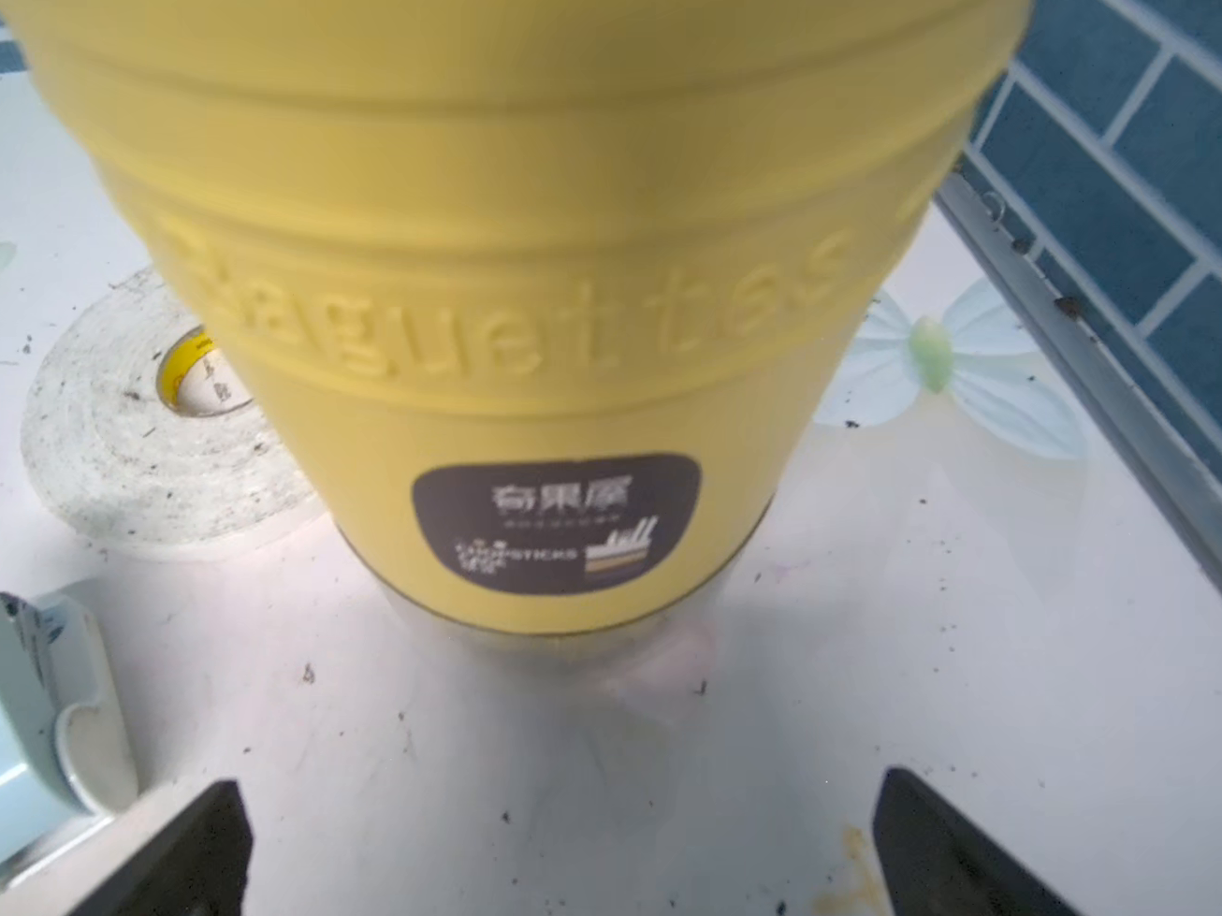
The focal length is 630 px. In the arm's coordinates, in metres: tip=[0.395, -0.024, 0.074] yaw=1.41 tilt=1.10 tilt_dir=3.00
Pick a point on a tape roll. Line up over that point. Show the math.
Tape roll: at (165, 483)
Where the gripper would land: (559, 845)
Gap right in the picture ~ -0.116 m
Gap up in the picture ~ 0.085 m
Picture right, in the arm's axes = (cos(yaw), sin(yaw)) = (cos(1.41), sin(1.41)) = (0.160, 0.987)
Picture up, in the arm's axes = (-sin(yaw), cos(yaw)) = (-0.987, 0.160)
Move = gap right * picture right + gap up * picture up = -0.116 * (0.160, 0.987) + 0.085 * (-0.987, 0.160) = (-0.102, -0.101) m
Goal = tip + move = (0.395, -0.024) + (-0.102, -0.101) = (0.293, -0.125) m
Distance to move = sqrt((-0.102)**2 + (-0.101)**2) = 0.144 m
Lined up before moving (within 0.02 m)? 0.144 >= 0.02, so no
